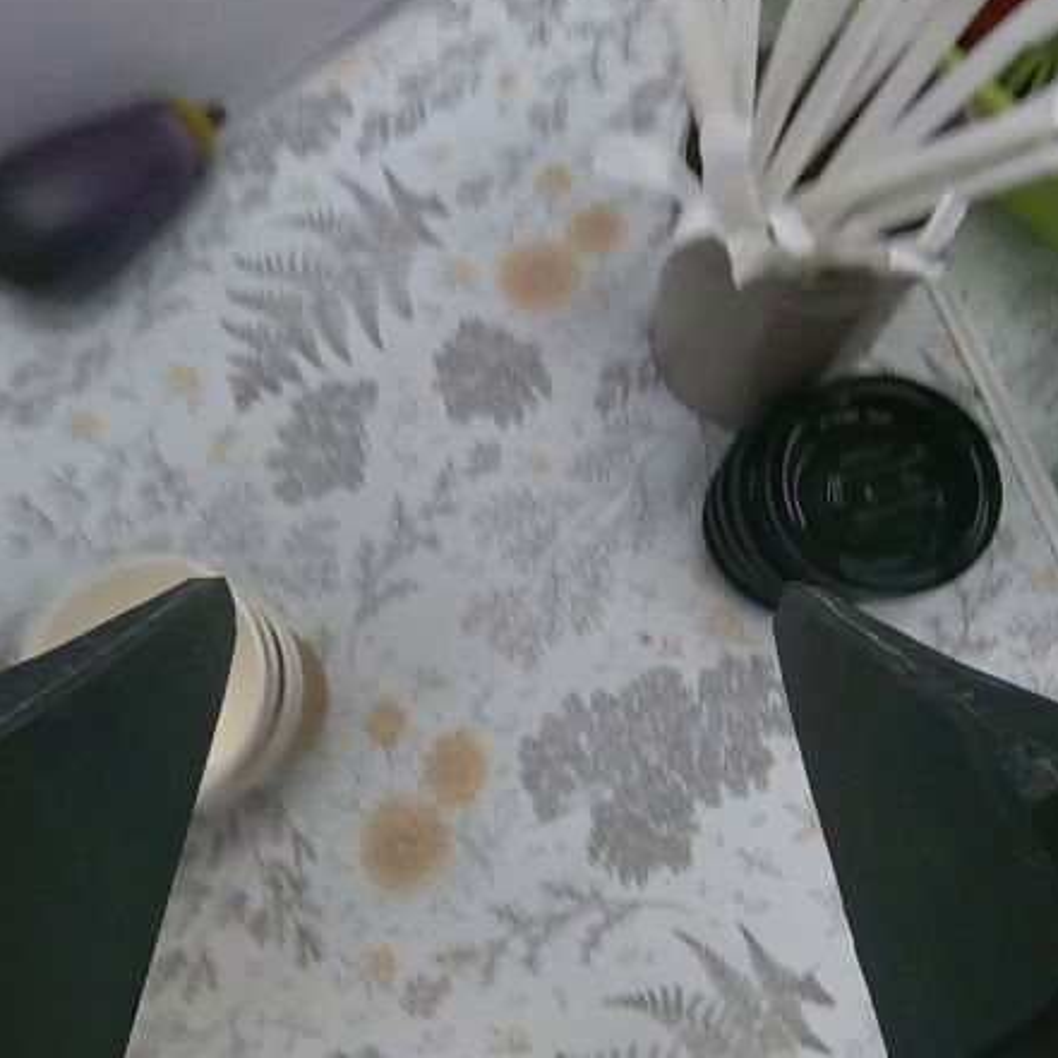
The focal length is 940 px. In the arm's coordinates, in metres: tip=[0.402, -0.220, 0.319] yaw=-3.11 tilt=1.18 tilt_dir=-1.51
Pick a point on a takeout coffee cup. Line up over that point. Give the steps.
Takeout coffee cup: pixel (279, 696)
Spot straight below the gripper: (548, 722)
Error right in the image ≈ -0.094 m
Error up in the image ≈ 0.002 m
Image right, in the arm's axes = (cos(yaw), sin(yaw)) = (cos(-3.11), sin(-3.11)) = (-1.000, -0.032)
Image up, in the arm's axes = (-sin(yaw), cos(yaw)) = (0.032, -1.000)
Move = error right × image right + error up × image up = -0.094 × (-1.000, -0.032) + 0.002 × (0.032, -1.000) = (0.094, 0.001) m
Goal = tip + move = (0.402, -0.220) + (0.094, 0.001) = (0.496, -0.219) m
Length of the move = √(0.094² + 0.001²) = 0.094 m
Lined up before the move (within 0.02 m)? 0.094 ≥ 0.02, so no
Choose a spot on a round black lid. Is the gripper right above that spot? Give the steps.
Round black lid: pixel (881, 476)
Spot straight below the gripper: (548, 722)
Error right in the image ≈ 0.135 m
Error up in the image ≈ 0.091 m
Image right, in the arm's axes = (cos(yaw), sin(yaw)) = (cos(-3.11), sin(-3.11)) = (-1.000, -0.032)
Image up, in the arm's axes = (-sin(yaw), cos(yaw)) = (0.032, -1.000)
Move = error right × image right + error up × image up = 0.135 × (-1.000, -0.032) + 0.091 × (0.032, -1.000) = (-0.132, -0.095) m
Goal = tip + move = (0.402, -0.220) + (-0.132, -0.095) = (0.270, -0.315) m
Length of the move = √((-0.132)² + (-0.095)²) = 0.163 m
Lined up (within 0.02 m)? 0.163 ≥ 0.02, so no
